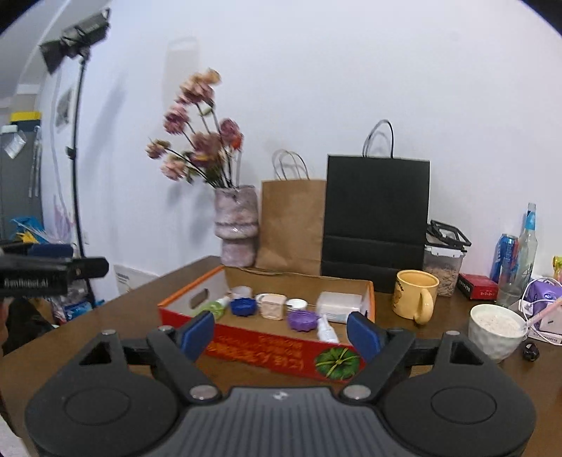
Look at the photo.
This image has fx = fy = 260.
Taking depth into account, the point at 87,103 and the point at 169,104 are 89.1 cm apart.
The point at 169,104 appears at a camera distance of 86.6 cm.
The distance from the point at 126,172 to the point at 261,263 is 84.9 cm.
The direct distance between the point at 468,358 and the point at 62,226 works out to 234.0 cm.
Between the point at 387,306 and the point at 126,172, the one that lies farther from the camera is the point at 126,172.
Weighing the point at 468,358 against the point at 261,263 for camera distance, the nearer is the point at 468,358.
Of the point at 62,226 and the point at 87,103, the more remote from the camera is the point at 62,226.
